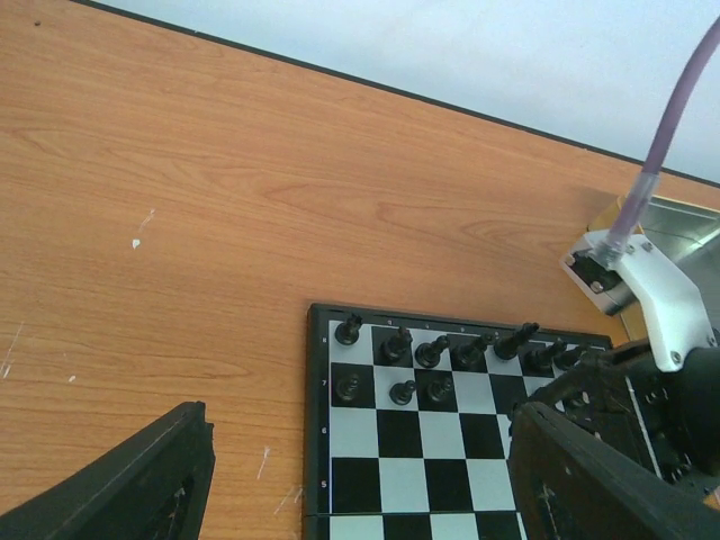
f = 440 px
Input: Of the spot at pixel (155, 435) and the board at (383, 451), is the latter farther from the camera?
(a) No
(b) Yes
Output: (b) Yes
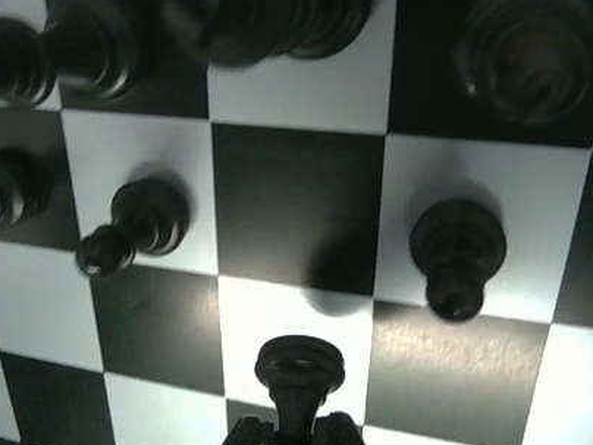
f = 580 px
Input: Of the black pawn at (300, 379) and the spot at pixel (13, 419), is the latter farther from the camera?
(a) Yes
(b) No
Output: (a) Yes
